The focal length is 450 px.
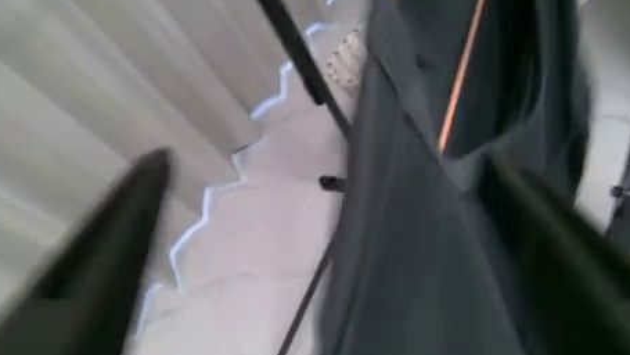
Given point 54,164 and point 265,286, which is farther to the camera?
point 265,286

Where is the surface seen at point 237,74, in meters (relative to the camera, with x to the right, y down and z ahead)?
(-0.268, -0.355, 1.539)

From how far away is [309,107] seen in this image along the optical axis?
5.416ft

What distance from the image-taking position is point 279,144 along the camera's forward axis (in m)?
1.594

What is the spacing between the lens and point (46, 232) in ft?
3.584

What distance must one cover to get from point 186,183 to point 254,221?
0.255 m

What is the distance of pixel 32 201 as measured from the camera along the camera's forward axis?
1.044 m

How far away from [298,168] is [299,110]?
0.877 feet

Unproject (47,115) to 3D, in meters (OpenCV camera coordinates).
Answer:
(-0.640, -0.147, 1.037)

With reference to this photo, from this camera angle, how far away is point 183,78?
4.409ft

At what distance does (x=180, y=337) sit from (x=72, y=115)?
69.9 cm

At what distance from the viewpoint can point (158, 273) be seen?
1397mm

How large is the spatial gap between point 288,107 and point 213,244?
1.910 ft

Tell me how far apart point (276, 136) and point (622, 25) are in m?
1.111

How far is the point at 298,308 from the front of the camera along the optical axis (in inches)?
48.05

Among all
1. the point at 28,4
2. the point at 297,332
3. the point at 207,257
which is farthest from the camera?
the point at 207,257

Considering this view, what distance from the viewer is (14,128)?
98.1cm

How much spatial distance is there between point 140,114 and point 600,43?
4.393 feet

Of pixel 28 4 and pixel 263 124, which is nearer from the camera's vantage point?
pixel 28 4

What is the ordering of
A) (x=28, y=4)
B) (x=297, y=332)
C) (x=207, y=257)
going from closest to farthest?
1. (x=28, y=4)
2. (x=297, y=332)
3. (x=207, y=257)

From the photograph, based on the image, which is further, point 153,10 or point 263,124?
point 263,124

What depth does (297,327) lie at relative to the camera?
1.189m

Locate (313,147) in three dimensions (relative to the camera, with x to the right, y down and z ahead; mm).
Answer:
(-6, -100, 1530)
